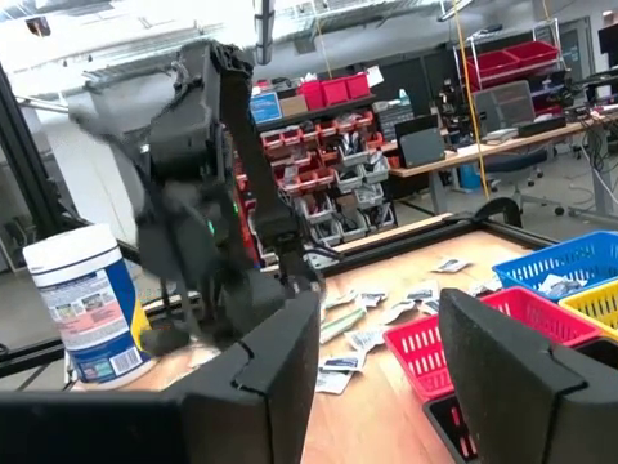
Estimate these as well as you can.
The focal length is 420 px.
[request] Which is closer to the camera if you compare the spot at pixel (316, 58) and the spot at pixel (359, 172)?
[reply] spot at pixel (359, 172)
[request] What's the camera depth reading for the spot at pixel (346, 52)? (Unit: feet) Digits only.
[reply] 16.5
[request] Which of the spot at pixel (504, 222) and the spot at pixel (211, 244) is the camera farther from?
[reply] spot at pixel (504, 222)
[request] I'd like the distance from the camera to the spot at pixel (504, 428). (Unit: feet) Digits only.
[reply] 0.2
